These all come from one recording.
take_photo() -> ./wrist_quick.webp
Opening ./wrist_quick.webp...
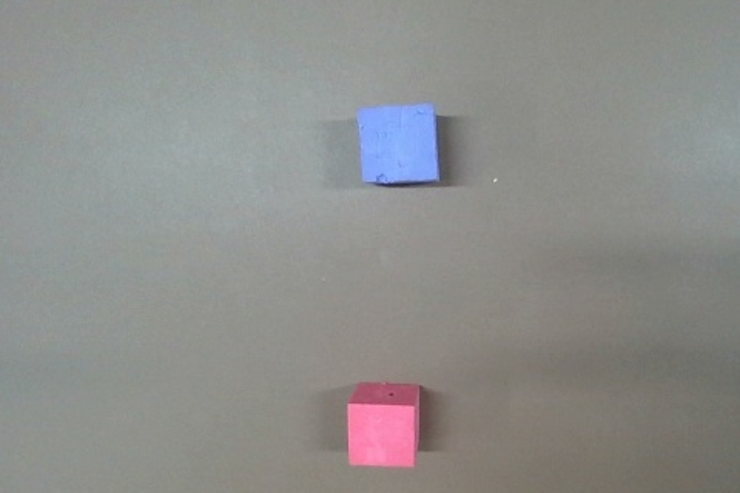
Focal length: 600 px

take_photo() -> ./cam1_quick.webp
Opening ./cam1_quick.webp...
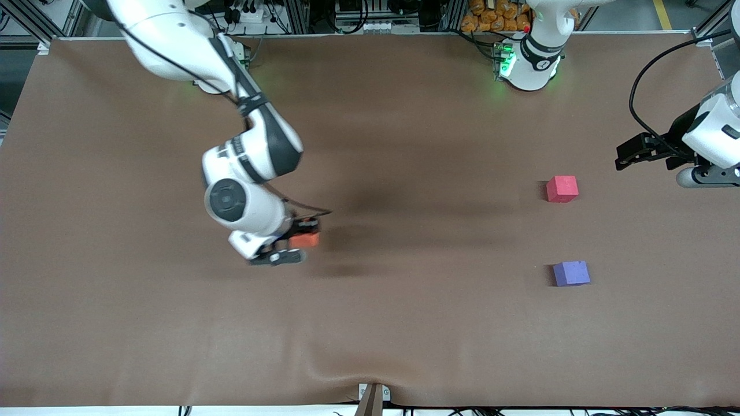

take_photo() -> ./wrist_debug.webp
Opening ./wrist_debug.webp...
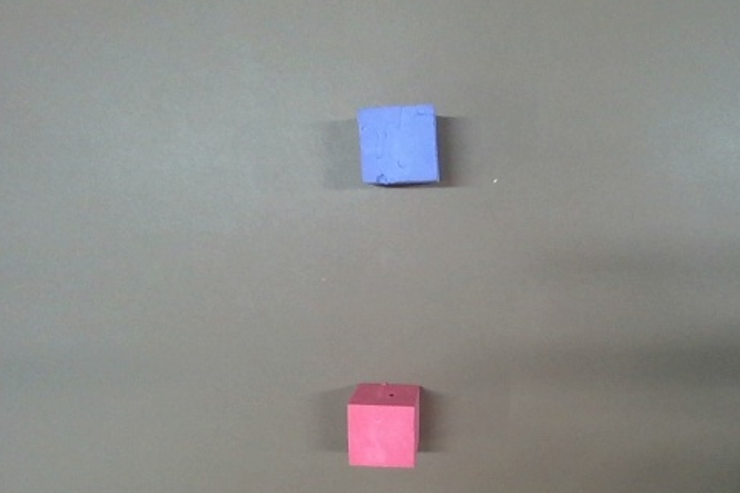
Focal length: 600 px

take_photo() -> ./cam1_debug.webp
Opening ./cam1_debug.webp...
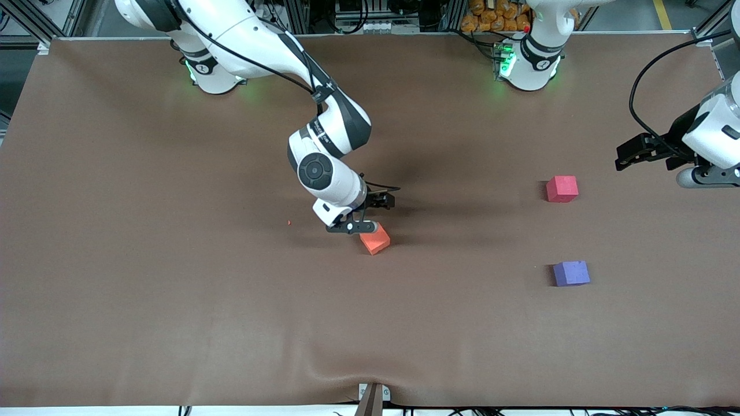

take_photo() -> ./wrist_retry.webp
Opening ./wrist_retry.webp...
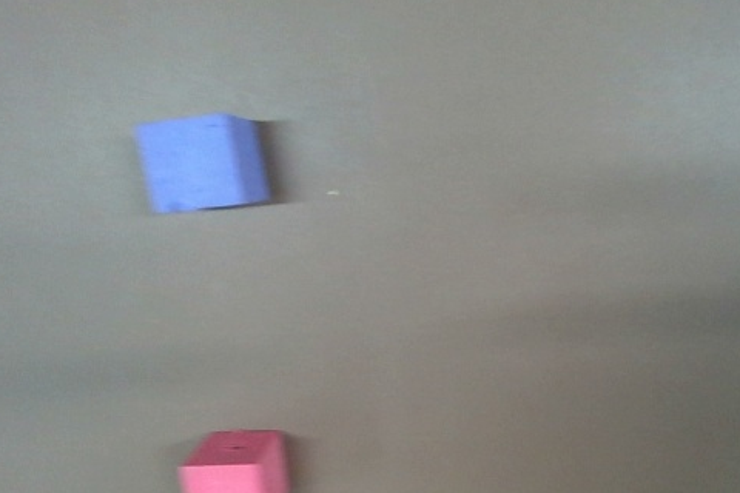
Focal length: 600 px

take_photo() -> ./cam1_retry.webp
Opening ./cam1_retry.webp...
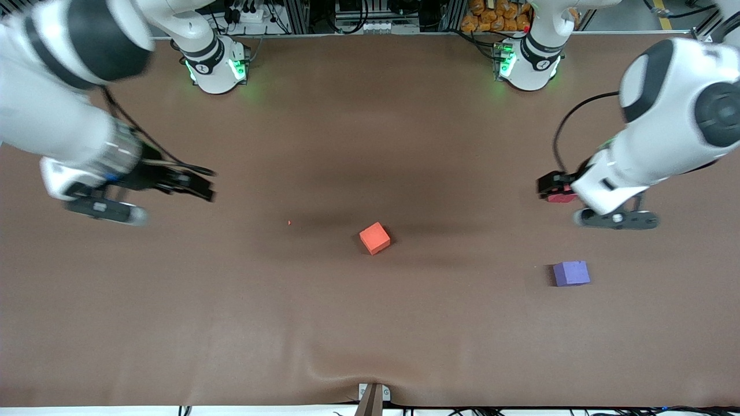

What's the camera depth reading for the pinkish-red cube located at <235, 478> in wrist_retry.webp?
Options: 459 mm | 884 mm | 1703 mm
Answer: 459 mm
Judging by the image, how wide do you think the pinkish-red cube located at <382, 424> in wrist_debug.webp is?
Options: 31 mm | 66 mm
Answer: 66 mm
